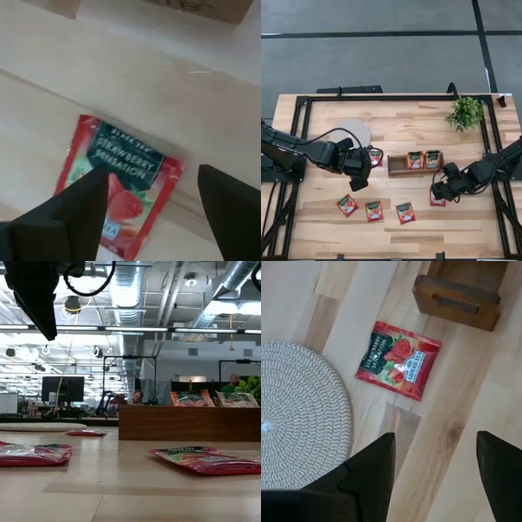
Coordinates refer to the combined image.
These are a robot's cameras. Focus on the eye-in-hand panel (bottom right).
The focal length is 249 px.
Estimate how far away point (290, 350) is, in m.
0.274
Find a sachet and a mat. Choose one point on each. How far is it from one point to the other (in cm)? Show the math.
Sachet: pixel (397, 360), depth ≈ 25.7 cm
Mat: pixel (271, 414), depth ≈ 27.5 cm
Gap in the image plane ≈ 15.2 cm
Depth gap = 27.5 - 25.7 = 1.8 cm
Straight-line distance = sqrt(gap in the image plane^2 + depth gap^2) = sqrt(15.2^2 + 1.8^2) = 15.3 cm
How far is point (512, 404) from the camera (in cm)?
24.2
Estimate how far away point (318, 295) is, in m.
0.280
